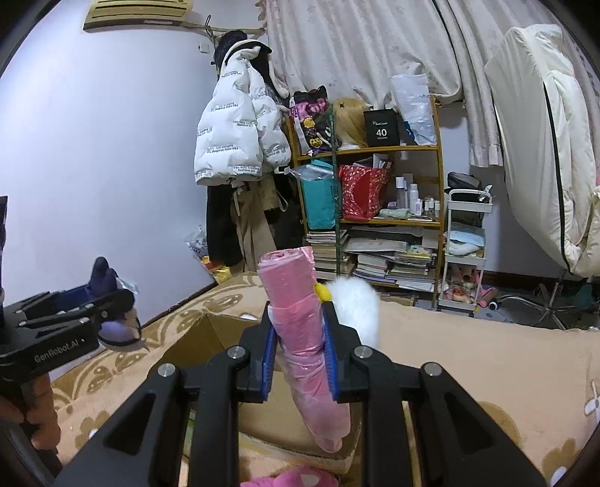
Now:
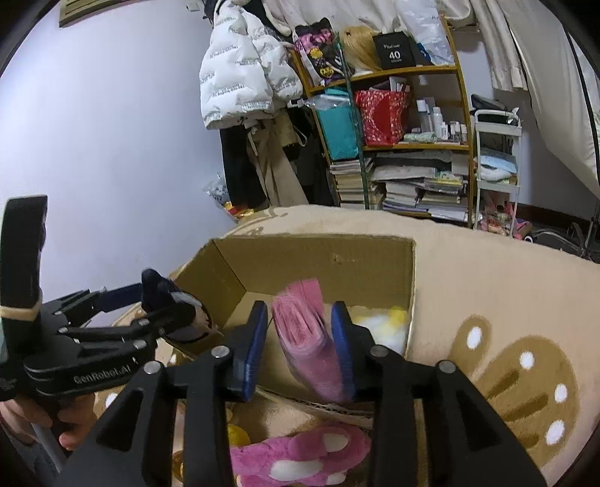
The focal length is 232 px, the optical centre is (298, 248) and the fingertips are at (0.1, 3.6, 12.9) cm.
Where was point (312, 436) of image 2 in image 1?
[292, 475]
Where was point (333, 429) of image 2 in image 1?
[307, 471]
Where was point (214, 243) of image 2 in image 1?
[208, 318]
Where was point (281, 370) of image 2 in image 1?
[264, 419]
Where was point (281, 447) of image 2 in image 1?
[267, 483]
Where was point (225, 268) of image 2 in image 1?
[216, 340]
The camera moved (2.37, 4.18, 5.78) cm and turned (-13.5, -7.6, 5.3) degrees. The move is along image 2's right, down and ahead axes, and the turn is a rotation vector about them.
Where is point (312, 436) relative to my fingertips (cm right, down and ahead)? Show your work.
Same point in image 1: (292, 475)
Lens distortion: too large to triangulate
Depth by eye ≈ 12.5 cm
Right of the camera ≈ 1.0 cm
Down from the camera ≈ 13.5 cm
Offset = (right, down, depth) - fingertips = (1.0, 13.5, 12.5) - (0.1, 3.6, 12.9) = (0.9, 9.9, -0.4) cm
Would closing now pinch that exact spot? no
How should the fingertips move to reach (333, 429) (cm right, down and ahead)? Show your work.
Same point in image 1: (307, 471)
Lens distortion: too large to triangulate
Depth by eye ≈ 12.9 cm
Right of the camera ≈ 2.6 cm
Down from the camera ≈ 13.2 cm
Offset = (right, down, depth) - fingertips = (2.6, 13.2, 12.9) - (0.1, 3.6, 12.9) = (2.5, 9.6, 0.0) cm
Would closing now pinch that exact spot? no
